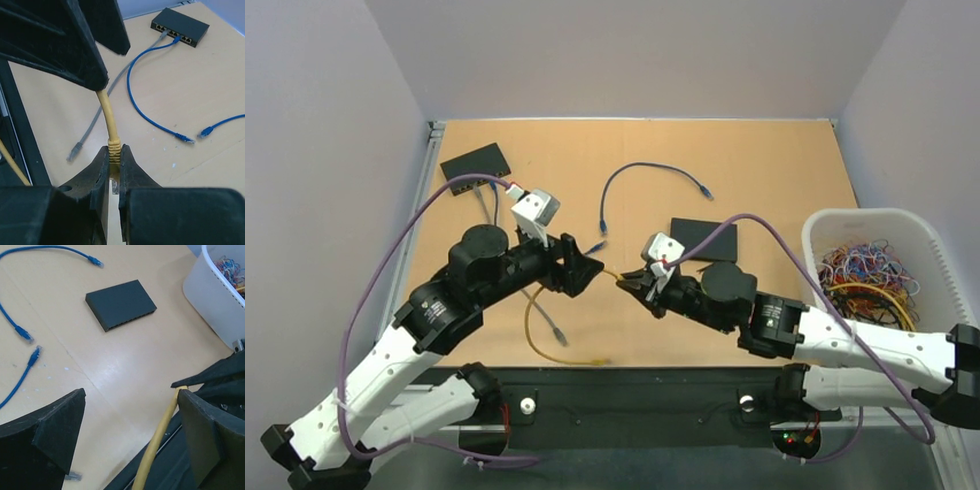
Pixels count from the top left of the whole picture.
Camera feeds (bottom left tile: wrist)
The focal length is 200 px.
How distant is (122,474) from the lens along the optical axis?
1.253 ft

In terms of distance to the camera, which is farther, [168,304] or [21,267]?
[168,304]

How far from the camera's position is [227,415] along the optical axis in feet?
0.288

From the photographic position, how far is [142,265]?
1.977ft

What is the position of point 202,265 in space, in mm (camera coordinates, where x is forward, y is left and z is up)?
(496, -205, 262)

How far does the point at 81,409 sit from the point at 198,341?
1.633 feet

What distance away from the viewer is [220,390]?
0.173m

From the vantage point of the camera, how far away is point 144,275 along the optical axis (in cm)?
59.0

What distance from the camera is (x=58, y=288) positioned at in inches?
19.17

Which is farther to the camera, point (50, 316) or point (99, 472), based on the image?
point (50, 316)

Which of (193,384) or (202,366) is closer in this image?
(193,384)

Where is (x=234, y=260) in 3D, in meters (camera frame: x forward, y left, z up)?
(0.616, -0.362, 0.348)

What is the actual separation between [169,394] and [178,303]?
289mm

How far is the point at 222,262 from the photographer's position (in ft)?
1.982

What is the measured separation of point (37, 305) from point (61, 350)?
11.7cm

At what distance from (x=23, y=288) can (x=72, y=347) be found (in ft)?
0.569

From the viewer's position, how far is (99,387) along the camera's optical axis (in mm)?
430
